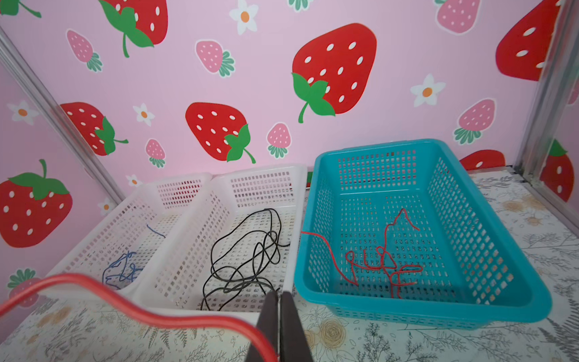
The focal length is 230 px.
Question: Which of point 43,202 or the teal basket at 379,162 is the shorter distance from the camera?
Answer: the teal basket at 379,162

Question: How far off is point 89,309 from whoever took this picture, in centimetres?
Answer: 49.0 centimetres

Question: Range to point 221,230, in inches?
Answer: 22.4 inches

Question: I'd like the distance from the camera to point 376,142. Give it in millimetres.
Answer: 573 millimetres

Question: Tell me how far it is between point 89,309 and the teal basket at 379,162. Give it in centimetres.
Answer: 72.7 centimetres

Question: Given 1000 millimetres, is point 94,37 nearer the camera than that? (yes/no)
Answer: yes

